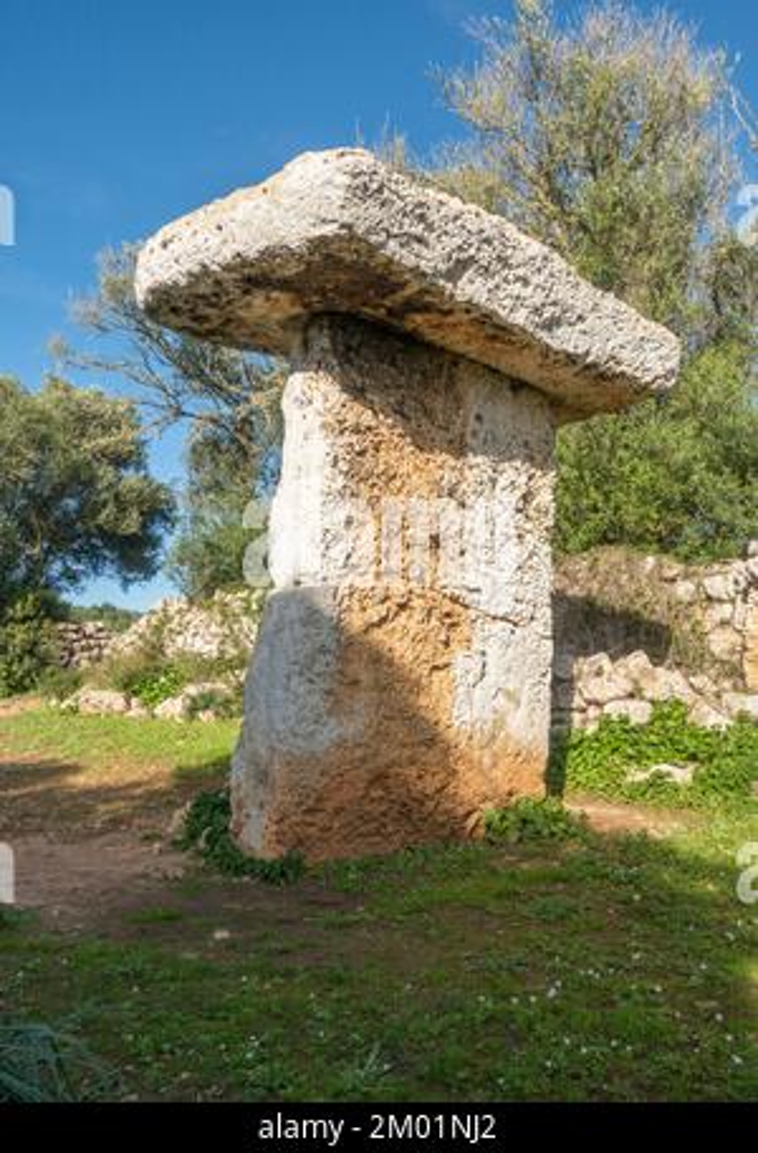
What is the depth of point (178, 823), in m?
7.336
